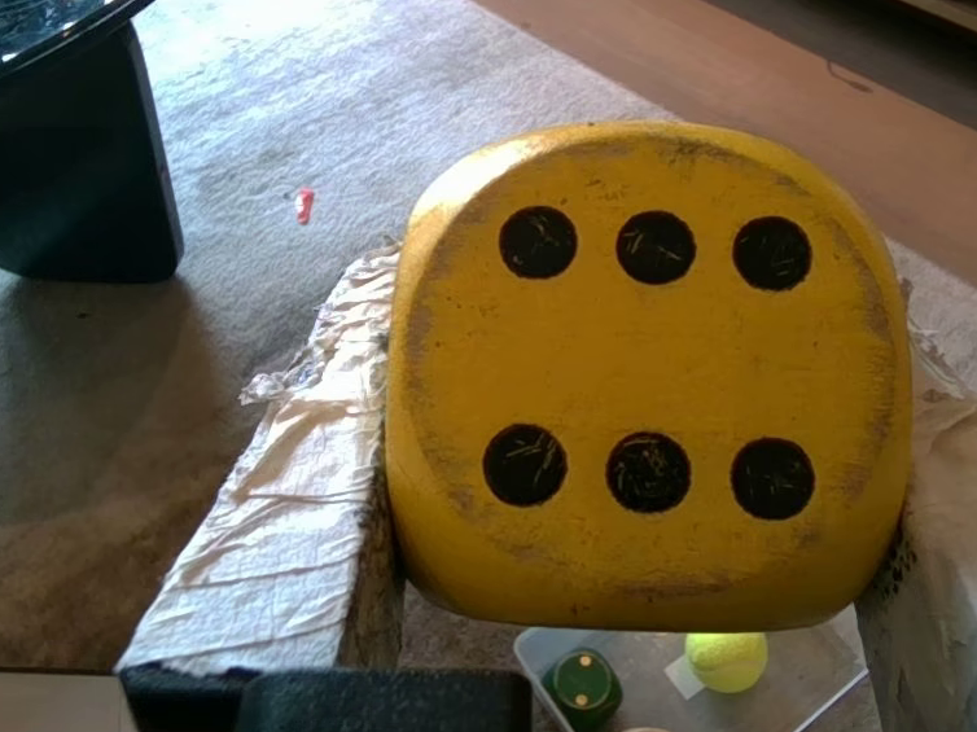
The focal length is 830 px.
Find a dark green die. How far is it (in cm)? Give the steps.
Pixel: (581, 686)
Endpoints: (560, 707), (613, 671)
Size in the image = sqrt((613 - 560)^2 + (707 - 671)^2) = 64 px
True size: about 5.0 cm
Depth = focal length * true size / size in the image = 830 * 5.0 / 64 = 64.8 cm
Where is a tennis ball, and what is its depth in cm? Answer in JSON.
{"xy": [727, 662], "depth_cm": 66.6}
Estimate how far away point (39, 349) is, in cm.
96.0
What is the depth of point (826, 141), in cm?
123.0
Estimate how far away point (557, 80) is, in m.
1.329
